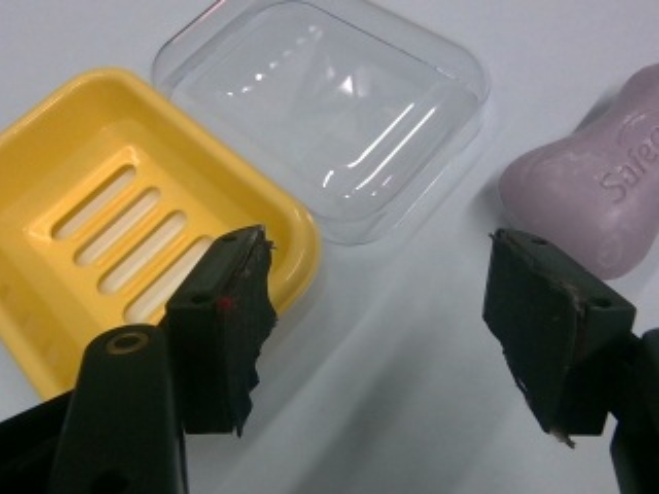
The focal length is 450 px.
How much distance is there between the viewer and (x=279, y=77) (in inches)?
8.34

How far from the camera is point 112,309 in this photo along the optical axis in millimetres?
167

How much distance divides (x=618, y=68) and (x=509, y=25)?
51mm

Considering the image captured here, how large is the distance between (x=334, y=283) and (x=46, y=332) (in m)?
0.100

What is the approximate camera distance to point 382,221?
0.175 m

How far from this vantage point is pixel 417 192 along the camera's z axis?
0.583 ft

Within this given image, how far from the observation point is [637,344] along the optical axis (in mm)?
67

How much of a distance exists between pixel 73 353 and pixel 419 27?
20.1 centimetres

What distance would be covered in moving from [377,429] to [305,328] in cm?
4.2

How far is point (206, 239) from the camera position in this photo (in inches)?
6.89

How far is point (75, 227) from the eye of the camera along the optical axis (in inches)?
7.19

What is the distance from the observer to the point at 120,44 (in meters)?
0.236

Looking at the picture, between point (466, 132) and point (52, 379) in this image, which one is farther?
point (466, 132)

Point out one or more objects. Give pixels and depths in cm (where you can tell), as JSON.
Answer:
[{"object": "purple soap bar", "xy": [645, 167], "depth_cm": 13.5}, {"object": "clear lid", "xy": [334, 106]}, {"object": "yellow soap dish", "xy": [95, 206], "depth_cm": 18.6}]

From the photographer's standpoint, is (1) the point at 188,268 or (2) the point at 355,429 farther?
(1) the point at 188,268

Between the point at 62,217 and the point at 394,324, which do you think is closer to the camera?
the point at 394,324

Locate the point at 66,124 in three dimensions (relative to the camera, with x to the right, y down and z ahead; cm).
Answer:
(-10.5, -4.9, 18.0)

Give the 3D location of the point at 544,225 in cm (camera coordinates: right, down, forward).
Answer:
(6.9, -0.7, 14.1)
